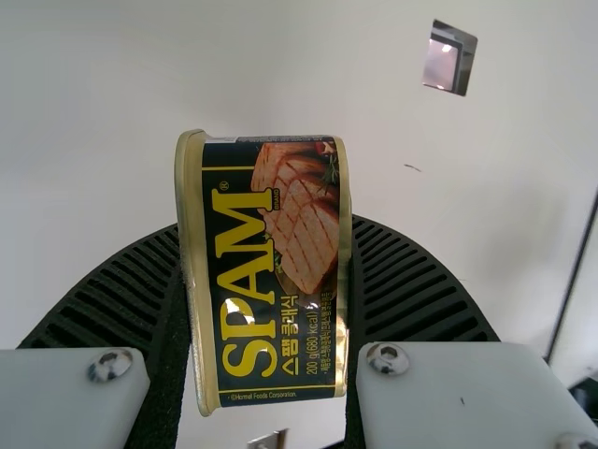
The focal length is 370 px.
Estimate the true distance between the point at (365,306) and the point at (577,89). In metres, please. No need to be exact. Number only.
0.51
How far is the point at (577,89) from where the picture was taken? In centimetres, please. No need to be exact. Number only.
44
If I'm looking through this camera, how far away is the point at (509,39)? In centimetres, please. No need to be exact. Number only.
35
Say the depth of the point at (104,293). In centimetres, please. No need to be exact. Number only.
9
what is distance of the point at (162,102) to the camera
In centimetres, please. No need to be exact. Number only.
21
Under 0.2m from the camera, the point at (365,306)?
Yes.
